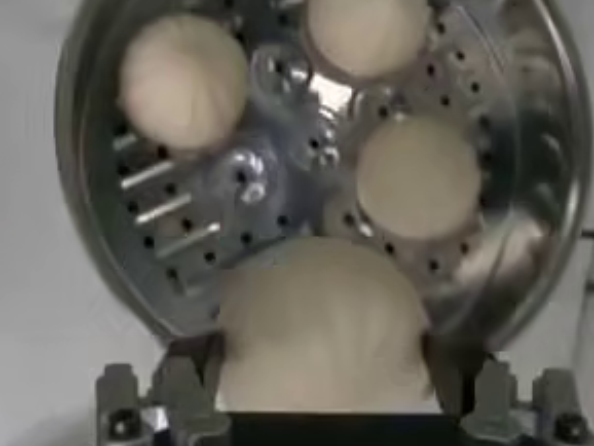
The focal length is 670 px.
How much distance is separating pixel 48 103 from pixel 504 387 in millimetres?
457

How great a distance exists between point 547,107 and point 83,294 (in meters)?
0.36

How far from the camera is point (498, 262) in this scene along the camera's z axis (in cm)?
40.1

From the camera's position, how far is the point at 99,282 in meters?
0.53

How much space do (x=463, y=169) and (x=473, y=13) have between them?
11.8 centimetres

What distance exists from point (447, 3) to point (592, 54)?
264mm

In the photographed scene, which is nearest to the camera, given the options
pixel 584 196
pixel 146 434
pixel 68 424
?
pixel 146 434

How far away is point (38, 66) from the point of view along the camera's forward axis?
0.53 m

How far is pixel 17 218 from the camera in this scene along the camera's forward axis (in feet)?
1.70

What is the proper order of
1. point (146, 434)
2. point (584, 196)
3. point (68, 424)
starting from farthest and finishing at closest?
point (68, 424)
point (584, 196)
point (146, 434)

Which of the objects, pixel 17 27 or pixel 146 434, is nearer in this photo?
pixel 146 434

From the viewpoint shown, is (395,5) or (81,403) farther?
(81,403)

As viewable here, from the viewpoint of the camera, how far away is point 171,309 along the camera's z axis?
39.6cm

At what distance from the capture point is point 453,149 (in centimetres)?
38.9

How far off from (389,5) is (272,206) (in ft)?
0.46

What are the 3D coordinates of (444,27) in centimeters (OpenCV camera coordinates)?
(9.9, -13.1, 44.6)

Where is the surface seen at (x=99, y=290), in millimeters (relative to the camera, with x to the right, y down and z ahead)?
(-154, 52, 526)

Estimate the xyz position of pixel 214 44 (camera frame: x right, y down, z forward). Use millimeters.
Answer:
(-48, -104, 388)

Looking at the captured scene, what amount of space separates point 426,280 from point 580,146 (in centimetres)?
11.8

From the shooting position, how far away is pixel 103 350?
523 mm

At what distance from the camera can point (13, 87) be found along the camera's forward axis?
527 mm

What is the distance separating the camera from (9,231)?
0.52 m
